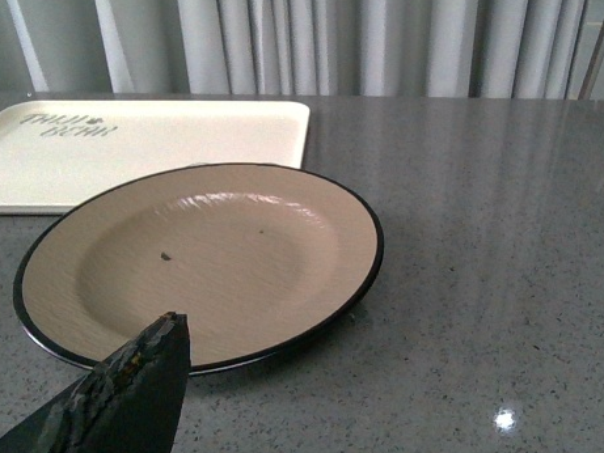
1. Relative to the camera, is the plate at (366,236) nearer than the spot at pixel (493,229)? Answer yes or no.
Yes.
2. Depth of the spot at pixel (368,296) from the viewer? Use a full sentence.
From where the picture was taken, the spot at pixel (368,296) is about 359mm away.
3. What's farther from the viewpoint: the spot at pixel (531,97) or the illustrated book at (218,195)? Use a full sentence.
I can't tell, because I don't see any illustrated book.
